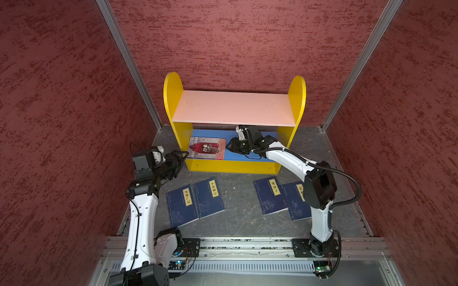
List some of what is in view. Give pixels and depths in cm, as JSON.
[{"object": "aluminium base rail", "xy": [365, 250], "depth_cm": 76.9}]
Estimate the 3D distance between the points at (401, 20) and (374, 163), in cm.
61.2
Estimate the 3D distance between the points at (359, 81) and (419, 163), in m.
0.511
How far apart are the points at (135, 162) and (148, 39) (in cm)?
63.4
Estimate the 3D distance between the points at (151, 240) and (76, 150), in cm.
45.0
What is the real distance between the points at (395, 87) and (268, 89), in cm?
57.0
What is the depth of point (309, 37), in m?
0.816
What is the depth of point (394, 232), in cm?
72.9
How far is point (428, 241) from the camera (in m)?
0.602
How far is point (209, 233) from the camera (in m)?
0.796
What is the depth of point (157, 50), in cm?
86.8
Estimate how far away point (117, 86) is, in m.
0.829
